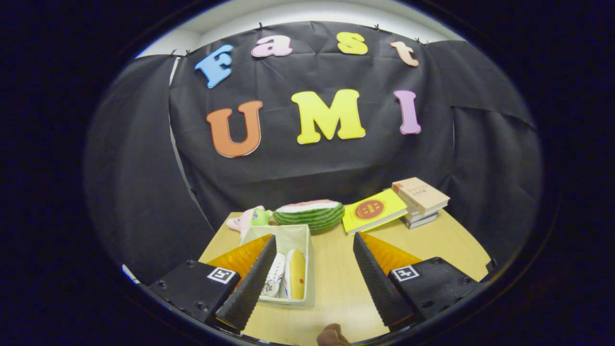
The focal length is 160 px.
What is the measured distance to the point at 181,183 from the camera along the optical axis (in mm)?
712

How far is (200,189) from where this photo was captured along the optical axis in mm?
834

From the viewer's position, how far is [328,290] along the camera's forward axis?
12.98 inches

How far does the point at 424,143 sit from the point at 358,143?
471mm

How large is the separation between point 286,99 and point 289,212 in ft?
2.00

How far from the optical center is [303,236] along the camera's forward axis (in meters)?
0.43

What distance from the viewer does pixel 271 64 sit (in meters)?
0.60

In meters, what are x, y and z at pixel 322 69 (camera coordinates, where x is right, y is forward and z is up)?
(0.056, 0.627, 0.636)

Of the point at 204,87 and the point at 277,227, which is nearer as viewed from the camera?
the point at 277,227

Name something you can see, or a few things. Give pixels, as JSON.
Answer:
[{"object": "tabletop", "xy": [432, 245]}, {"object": "open storage box", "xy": [310, 269]}]

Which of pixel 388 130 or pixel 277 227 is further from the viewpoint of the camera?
pixel 388 130

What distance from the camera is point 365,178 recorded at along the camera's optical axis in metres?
0.82

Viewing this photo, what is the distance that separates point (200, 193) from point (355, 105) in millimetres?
1148

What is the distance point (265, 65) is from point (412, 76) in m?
0.88

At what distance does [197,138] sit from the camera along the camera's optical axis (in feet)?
2.34

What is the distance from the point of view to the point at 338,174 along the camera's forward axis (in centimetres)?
80.7

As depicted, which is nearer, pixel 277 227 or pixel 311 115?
pixel 277 227

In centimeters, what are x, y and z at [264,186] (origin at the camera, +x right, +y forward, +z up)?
(-26.3, 82.1, -7.1)
